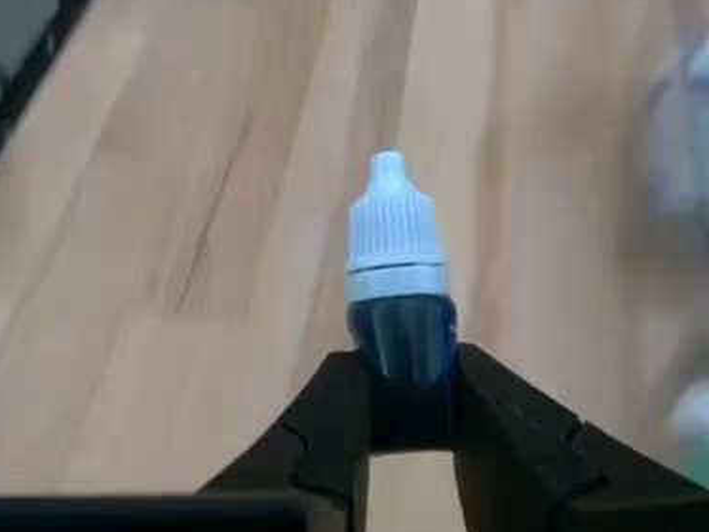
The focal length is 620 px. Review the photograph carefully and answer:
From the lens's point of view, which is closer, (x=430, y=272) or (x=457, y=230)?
(x=430, y=272)

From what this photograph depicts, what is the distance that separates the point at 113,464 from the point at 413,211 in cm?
14.9

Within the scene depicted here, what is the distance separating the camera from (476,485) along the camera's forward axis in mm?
83

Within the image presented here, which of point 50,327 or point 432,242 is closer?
point 432,242

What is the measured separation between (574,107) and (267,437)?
257 mm

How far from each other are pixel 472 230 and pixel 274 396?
0.102m

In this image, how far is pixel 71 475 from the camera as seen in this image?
19.7 cm

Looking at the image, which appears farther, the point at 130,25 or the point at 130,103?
the point at 130,25

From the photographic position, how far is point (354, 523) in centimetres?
6.1

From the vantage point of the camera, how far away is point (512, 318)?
225 mm

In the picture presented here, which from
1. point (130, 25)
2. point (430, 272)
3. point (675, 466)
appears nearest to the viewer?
point (430, 272)

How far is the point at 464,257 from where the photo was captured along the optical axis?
240 millimetres

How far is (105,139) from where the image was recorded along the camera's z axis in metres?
0.278

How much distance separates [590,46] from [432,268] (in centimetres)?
25.4

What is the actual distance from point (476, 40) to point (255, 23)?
0.376ft

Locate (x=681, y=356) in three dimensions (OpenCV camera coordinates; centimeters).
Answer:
(11.4, 3.2, 21.6)

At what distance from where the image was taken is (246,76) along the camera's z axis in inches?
11.77

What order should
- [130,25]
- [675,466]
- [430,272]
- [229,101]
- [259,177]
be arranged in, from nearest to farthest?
[430,272], [675,466], [259,177], [229,101], [130,25]

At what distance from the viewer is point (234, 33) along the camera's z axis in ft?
1.041

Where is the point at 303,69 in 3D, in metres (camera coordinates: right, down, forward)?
(-0.025, -0.096, 0.301)

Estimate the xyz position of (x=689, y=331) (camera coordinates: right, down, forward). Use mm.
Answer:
(120, 24, 221)

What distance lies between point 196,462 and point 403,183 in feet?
0.437

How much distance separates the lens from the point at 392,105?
11.27 inches
